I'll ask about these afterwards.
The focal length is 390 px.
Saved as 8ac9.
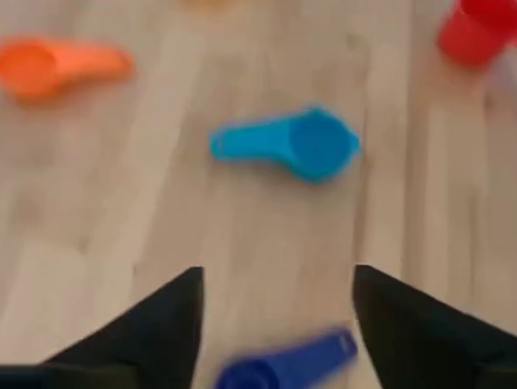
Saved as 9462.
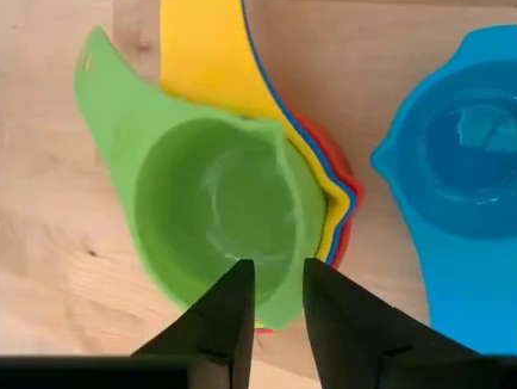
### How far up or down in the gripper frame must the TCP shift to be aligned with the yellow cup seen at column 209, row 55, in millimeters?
Looks like 61mm up.

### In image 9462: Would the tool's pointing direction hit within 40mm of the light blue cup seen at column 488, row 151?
no

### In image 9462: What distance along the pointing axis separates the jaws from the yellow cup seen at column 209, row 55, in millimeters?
Something like 46mm.

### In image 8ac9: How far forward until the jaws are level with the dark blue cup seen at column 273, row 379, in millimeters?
129mm from the fingertips.

